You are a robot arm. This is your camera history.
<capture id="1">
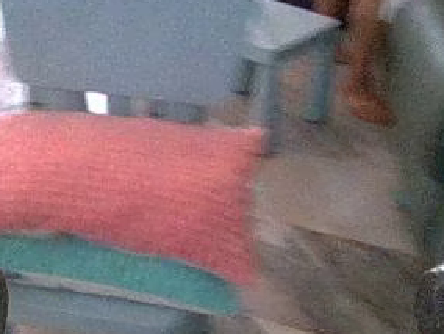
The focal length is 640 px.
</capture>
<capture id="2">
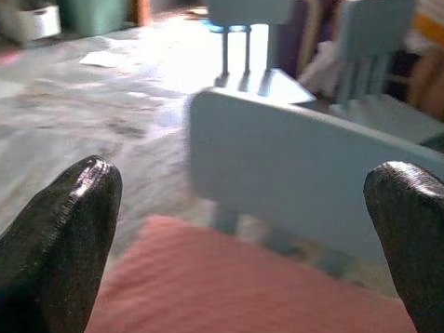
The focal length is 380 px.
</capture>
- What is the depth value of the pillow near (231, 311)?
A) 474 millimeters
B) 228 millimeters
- A) 474 millimeters
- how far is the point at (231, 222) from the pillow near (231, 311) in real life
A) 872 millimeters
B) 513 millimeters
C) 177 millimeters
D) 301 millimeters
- C) 177 millimeters
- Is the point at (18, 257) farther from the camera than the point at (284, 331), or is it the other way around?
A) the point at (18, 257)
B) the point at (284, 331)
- B) the point at (284, 331)
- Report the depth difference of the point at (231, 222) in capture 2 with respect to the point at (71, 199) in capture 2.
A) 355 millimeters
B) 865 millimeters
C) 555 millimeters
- C) 555 millimeters
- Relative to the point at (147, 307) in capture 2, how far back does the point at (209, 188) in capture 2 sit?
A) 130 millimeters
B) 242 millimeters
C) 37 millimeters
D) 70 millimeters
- A) 130 millimeters
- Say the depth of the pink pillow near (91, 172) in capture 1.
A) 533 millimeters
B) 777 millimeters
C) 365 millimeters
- B) 777 millimeters
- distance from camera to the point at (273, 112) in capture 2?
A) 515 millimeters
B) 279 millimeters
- A) 515 millimeters
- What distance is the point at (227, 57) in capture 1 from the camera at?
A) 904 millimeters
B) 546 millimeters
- A) 904 millimeters
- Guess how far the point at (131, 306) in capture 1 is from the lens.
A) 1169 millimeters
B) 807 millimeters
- B) 807 millimeters
